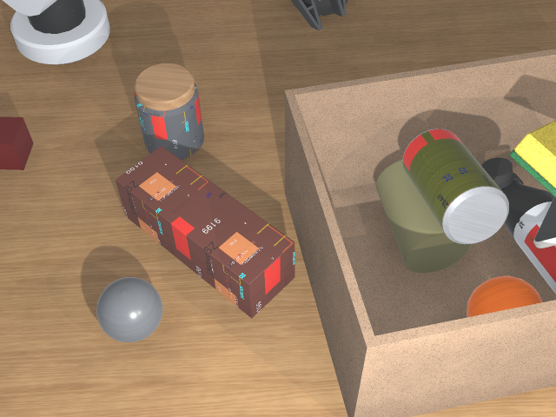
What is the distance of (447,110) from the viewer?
2.623 feet

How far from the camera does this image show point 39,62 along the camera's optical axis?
1025mm

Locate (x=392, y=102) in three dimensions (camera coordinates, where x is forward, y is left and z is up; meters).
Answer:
(0.770, -0.124, 0.115)

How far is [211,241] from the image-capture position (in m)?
0.741

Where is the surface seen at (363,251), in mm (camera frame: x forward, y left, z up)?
(812, -98, -49)

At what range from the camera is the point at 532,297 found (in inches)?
27.20

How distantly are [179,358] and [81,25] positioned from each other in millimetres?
537

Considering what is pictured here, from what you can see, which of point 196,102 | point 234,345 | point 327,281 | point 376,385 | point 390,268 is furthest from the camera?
point 196,102

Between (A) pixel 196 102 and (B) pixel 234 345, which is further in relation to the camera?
(A) pixel 196 102

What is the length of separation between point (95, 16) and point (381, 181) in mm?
509

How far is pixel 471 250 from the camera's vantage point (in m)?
0.811

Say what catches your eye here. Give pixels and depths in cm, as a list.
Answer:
- can (455, 187): 66.3 cm
- jar (169, 109): 83.3 cm

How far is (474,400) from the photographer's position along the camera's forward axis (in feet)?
2.283

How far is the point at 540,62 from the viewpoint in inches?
30.32

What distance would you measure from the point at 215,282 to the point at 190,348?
0.076 meters

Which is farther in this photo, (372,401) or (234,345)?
(234,345)

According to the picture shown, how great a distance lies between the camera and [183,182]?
0.792 m

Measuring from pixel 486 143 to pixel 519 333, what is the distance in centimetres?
32.8
